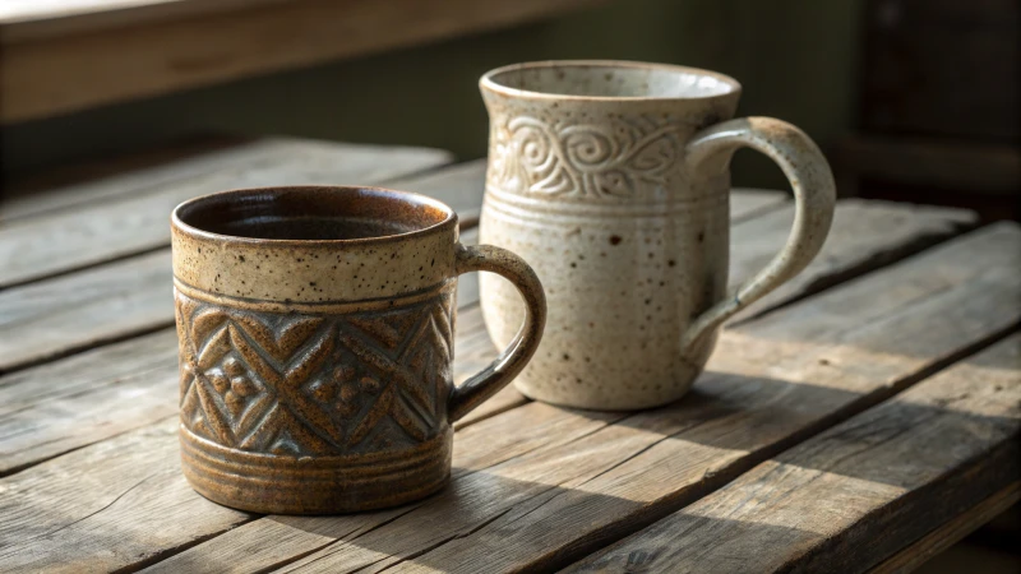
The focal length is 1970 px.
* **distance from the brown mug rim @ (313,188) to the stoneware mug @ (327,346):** 7.1 cm
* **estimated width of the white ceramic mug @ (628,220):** 12.3 cm
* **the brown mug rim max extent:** 8.9 cm
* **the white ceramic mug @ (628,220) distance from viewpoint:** 69.0 cm
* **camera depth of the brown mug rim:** 64.6 cm
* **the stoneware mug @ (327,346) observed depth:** 59.7 cm
